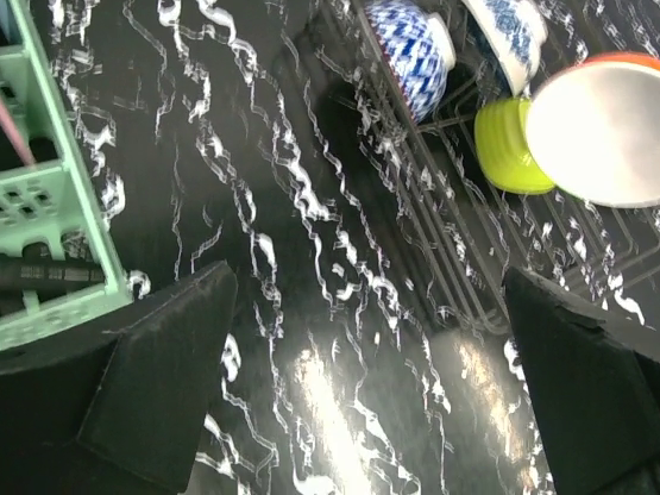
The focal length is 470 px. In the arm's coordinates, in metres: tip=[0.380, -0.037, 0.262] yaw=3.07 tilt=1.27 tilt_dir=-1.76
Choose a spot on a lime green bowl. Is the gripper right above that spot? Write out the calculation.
Lime green bowl: pixel (509, 167)
Going straight down, the gripper lands at: (262, 346)
Offset right in the image ≈ 0.217 m
Offset up in the image ≈ 0.177 m
Image right, in the arm's axes = (cos(yaw), sin(yaw)) = (cos(3.07), sin(3.07)) = (-0.997, 0.072)
Image up, in the arm's axes = (-sin(yaw), cos(yaw)) = (-0.072, -0.997)
Move = offset right · image right + offset up · image up = 0.217 · (-0.997, 0.072) + 0.177 · (-0.072, -0.997) = (-0.229, -0.161) m
Target = tip + move = (0.380, -0.037) + (-0.229, -0.161) = (0.151, -0.198) m
Distance to move = √((-0.229)² + (-0.161)²) = 0.280 m
Lined up (within 0.02 m)? 0.280 ≥ 0.02, so no
